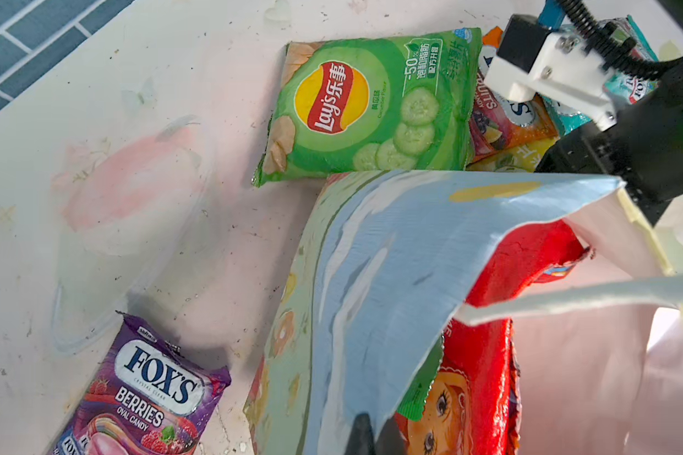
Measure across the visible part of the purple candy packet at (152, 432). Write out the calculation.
Actual size ~ 11.8 cm
Opposite edges: (84, 396), (192, 454)
Size in the image = sqrt((192 - 84)**2 + (454 - 396)**2) = 123 px
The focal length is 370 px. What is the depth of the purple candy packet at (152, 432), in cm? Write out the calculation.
Depth = focal length * actual size / size in the image = 370 * 11.8 / 123 = 35.5 cm
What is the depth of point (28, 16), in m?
0.432
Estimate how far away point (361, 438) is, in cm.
8.3
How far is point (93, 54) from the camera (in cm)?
46.4
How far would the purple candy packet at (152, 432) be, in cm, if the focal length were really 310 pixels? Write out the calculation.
Depth = focal length * actual size / size in the image = 310 * 11.8 / 123 = 29.7 cm
